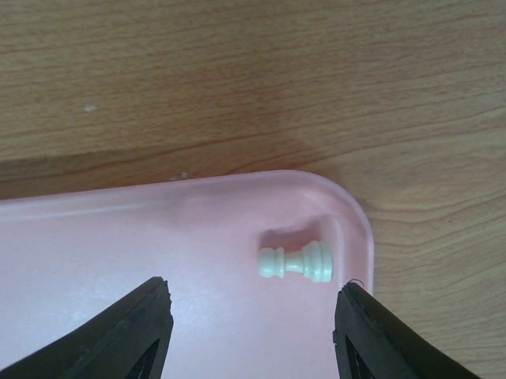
- left-right and up-down from the tool axis to the pink tray @ (77, 250): Left by 6.8 centimeters, up by 0.0 centimeters.
- left/right shift for the cream-white pawn @ (313, 260): Right by 2.1 centimeters.
- the pink tray @ (77, 250) depth along approach from the gripper tips: 2.2 centimeters.
- approach-axis distance from fingertips to the cream-white pawn @ (313, 260): 2.0 centimeters.
